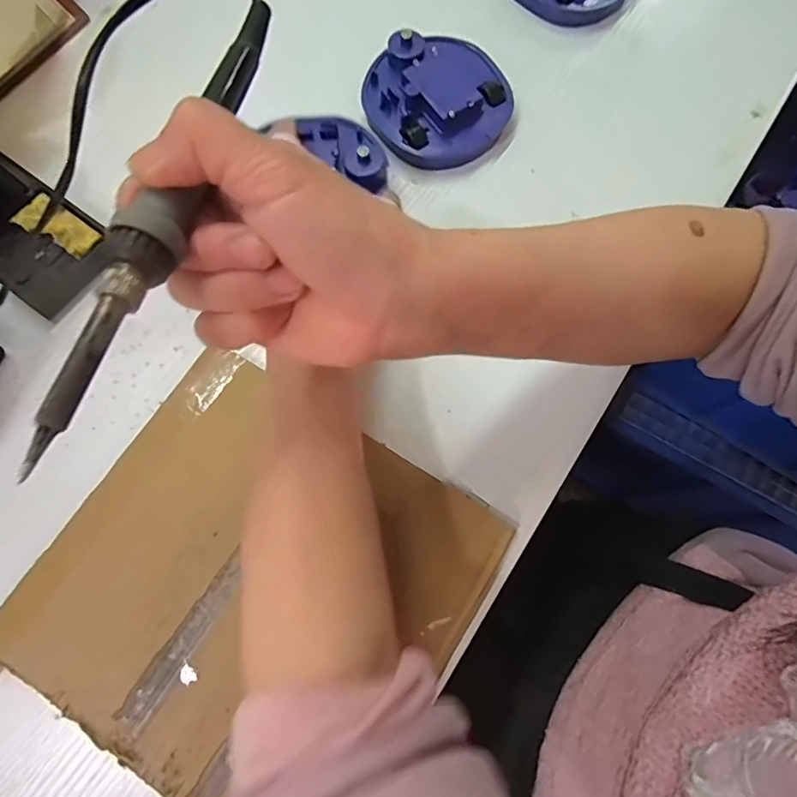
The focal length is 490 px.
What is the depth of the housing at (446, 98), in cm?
36.9
